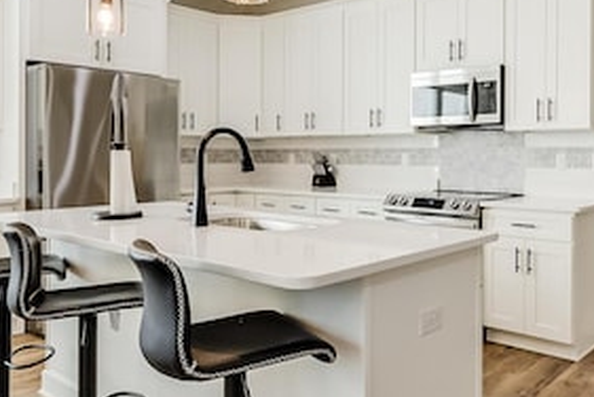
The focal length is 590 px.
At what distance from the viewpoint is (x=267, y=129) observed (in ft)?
18.8

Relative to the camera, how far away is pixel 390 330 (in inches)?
70.8

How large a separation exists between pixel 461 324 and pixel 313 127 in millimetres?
3398

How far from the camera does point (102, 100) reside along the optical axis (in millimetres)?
4542

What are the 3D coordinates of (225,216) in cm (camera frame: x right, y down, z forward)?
(-29, 7, 280)

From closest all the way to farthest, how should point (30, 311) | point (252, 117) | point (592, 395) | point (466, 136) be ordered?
point (30, 311) < point (592, 395) < point (466, 136) < point (252, 117)

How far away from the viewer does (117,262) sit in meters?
2.81

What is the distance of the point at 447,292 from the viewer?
6.50 feet

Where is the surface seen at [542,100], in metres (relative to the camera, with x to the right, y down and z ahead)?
(1.57, -0.63, 3.52)

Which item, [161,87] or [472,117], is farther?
[161,87]

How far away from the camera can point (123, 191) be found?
112 inches

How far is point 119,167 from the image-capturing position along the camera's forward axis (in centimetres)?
283

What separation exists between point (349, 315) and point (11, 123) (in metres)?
3.53

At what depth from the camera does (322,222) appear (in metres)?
2.49

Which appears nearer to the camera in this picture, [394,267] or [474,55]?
[394,267]

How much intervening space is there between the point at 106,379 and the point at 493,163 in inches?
109

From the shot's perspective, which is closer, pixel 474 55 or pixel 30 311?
pixel 30 311

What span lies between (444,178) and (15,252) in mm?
3095

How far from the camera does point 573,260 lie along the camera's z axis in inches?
124

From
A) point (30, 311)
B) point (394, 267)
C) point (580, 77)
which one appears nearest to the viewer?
point (394, 267)

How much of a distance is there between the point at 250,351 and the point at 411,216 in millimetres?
2421

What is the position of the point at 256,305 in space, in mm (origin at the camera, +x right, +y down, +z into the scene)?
(-112, 351, 2109)

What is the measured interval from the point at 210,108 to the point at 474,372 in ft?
13.6
